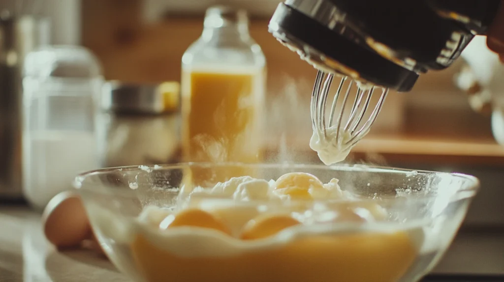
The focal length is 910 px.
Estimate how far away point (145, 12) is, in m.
1.204
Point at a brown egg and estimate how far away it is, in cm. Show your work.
Pixel: (66, 220)
Opposite edges: (61, 192), (70, 246)
Apparent size = sqrt((70 - 61)^2 + (246 - 192)^2) = 55 px
Actual size: about 4.4 cm
Depth = focal length * actual size / apparent size = 910 * 4.4 / 55 = 72.8 cm
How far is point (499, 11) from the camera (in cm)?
56.4
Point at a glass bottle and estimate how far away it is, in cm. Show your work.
Pixel: (223, 93)
Opposite edges: (220, 179), (226, 7)
Apparent size = sqrt((226 - 220)^2 + (179 - 7)^2) = 172 px
Actual size: about 16.5 cm
Depth = focal length * actual size / apparent size = 910 * 16.5 / 172 = 87.3 cm
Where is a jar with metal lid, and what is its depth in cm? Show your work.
Pixel: (58, 120)
Opposite edges: (41, 209), (67, 45)
Apparent size = sqrt((67 - 41)^2 + (209 - 45)^2) = 166 px
Actual size: about 17.3 cm
Depth = focal length * actual size / apparent size = 910 * 17.3 / 166 = 94.8 cm
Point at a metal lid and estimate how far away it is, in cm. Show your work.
Pixel: (140, 98)
Opposite edges: (102, 98), (177, 98)
Apparent size = 177 - 102 = 75 px
Actual size: about 7.7 cm
Depth = focal length * actual size / apparent size = 910 * 7.7 / 75 = 93.4 cm
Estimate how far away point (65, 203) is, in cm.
73.9
